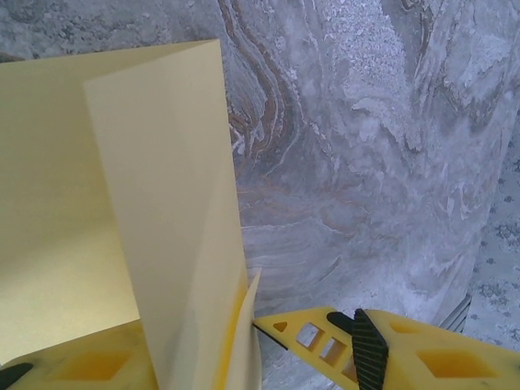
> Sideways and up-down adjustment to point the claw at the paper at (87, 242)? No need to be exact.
left: 6 centimeters and up: 1 centimeter
